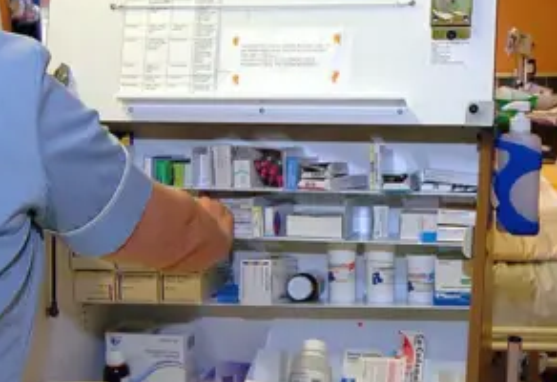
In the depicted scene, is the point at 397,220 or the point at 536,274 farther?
the point at 536,274

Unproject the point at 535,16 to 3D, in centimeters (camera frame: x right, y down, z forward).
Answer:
(157, -107, 476)

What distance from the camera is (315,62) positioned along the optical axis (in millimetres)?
1377

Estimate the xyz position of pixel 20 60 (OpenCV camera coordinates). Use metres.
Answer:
(-0.25, -0.13, 0.80)

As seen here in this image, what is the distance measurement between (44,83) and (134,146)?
0.80 metres

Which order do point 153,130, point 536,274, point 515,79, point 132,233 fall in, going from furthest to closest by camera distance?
point 515,79, point 536,274, point 153,130, point 132,233

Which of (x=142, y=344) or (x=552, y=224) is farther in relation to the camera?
(x=552, y=224)

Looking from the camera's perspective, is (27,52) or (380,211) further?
(380,211)

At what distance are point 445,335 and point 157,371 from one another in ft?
2.00

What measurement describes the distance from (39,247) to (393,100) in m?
0.65

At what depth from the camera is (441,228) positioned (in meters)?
1.48

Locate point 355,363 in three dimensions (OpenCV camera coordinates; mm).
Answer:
(160, 354, 1621)

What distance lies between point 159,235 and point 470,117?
0.56 metres

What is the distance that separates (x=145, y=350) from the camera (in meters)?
1.71

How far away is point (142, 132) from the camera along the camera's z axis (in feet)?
5.32

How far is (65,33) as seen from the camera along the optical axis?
1.49 m

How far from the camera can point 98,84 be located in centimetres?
147

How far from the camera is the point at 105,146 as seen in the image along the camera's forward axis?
0.90 metres

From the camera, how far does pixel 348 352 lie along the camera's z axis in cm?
165

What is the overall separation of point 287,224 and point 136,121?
1.15 ft

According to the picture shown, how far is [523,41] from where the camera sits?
3388 millimetres

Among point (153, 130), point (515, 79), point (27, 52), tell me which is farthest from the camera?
point (515, 79)

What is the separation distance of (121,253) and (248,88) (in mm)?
486
